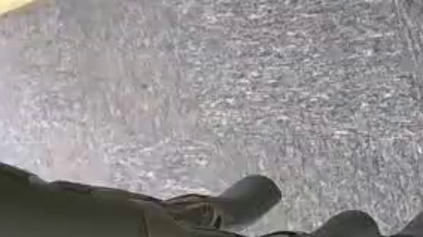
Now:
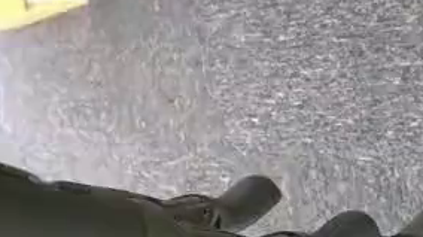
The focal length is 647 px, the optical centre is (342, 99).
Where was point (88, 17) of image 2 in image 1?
[56, 6]
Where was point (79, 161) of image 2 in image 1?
[54, 153]
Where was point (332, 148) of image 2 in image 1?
[308, 124]
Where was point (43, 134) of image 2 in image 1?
[17, 128]
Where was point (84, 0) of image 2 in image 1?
out of view
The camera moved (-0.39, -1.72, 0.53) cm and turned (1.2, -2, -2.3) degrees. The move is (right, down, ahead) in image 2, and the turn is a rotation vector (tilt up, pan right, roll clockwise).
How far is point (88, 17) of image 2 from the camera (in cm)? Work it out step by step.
Same point in image 1: (56, 6)
Lens distortion: small
With the camera's turn undone = (56, 6) rotated by (-1.2, 2, 2.3) degrees = (87, 10)
Disparity in y = 10 - 17 = -7 px, too small to triangulate
Estimated depth: about 146.5 cm
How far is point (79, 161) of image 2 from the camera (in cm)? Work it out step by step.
Same point in image 1: (54, 153)
Lens distortion: small
With the camera's turn undone = (54, 153) rotated by (-1.2, 2, 2.3) degrees = (78, 155)
Disparity in y = 155 - 161 = -6 px, too small to triangulate
Estimated depth: about 171.5 cm
